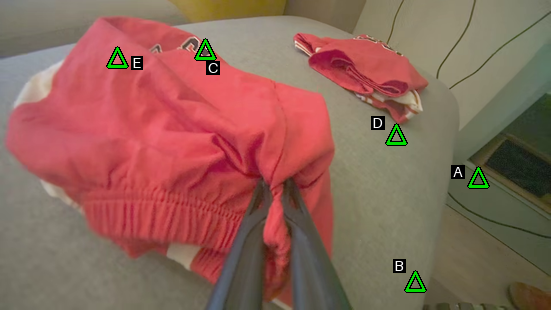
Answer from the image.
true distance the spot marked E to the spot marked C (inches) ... 3.1
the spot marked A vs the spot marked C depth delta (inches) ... 17.3
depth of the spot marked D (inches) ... 10.3
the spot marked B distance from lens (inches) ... 6.4
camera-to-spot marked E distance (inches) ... 4.7
